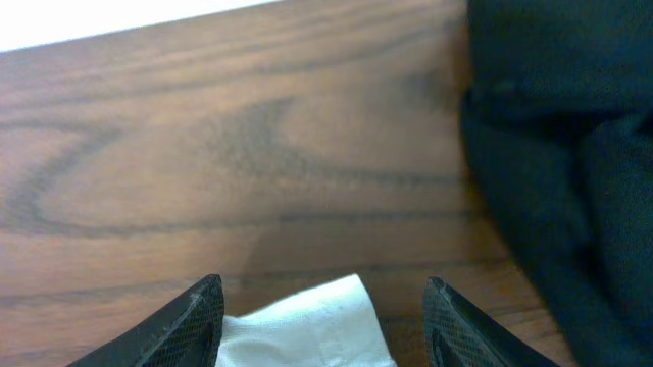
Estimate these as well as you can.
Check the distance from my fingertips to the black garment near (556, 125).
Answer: That's about 90mm.
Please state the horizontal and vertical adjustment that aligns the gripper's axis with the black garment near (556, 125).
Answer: Move 72mm right and 45mm up.
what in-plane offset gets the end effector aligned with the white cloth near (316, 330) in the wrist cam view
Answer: It needs 2mm left and 14mm down.
